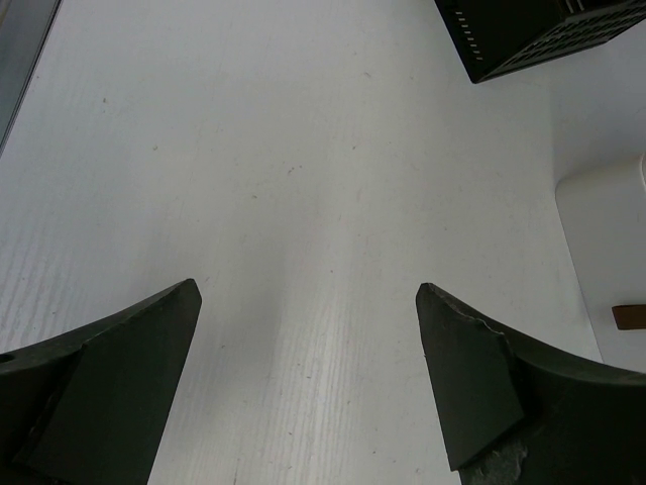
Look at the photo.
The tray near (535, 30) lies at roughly 31.3cm from the camera.
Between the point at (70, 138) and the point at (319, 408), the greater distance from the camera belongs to the point at (319, 408).
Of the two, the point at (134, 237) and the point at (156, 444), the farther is the point at (134, 237).
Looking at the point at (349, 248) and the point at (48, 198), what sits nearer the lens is the point at (48, 198).
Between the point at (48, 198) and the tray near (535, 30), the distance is 36.5cm.
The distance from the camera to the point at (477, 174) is 34.8cm.
